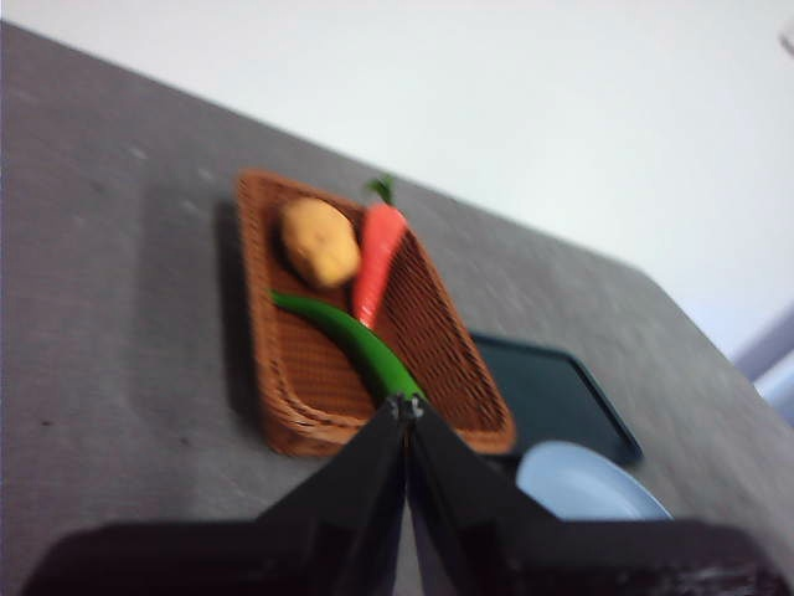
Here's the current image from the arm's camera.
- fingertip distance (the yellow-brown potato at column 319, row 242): 36 centimeters.
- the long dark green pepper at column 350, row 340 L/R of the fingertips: Left.
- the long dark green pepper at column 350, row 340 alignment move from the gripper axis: Left 4 centimeters, down 12 centimeters.
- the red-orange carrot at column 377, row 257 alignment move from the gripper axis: Left 3 centimeters, down 7 centimeters.
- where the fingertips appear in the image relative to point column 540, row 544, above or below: Above.
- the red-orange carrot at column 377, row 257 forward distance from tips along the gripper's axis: 38 centimeters.
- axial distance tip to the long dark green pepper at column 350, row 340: 29 centimeters.
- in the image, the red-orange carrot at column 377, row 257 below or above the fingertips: Above.
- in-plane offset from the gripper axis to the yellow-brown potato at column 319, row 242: Left 7 centimeters, down 5 centimeters.
